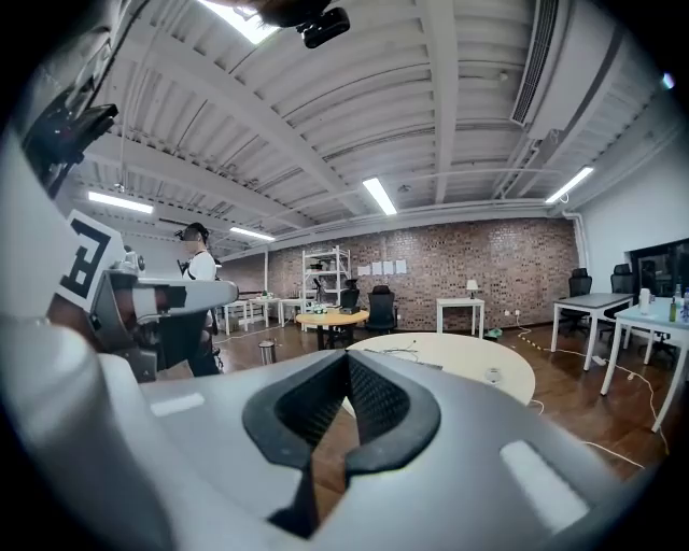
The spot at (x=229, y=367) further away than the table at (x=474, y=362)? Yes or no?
Yes.
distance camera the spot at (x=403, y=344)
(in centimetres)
96.5 centimetres.
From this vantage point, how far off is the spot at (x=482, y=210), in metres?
2.650 metres.
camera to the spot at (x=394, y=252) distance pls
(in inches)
137.0 inches.
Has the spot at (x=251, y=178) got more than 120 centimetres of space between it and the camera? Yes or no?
Yes.
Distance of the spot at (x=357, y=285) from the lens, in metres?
3.813 metres.
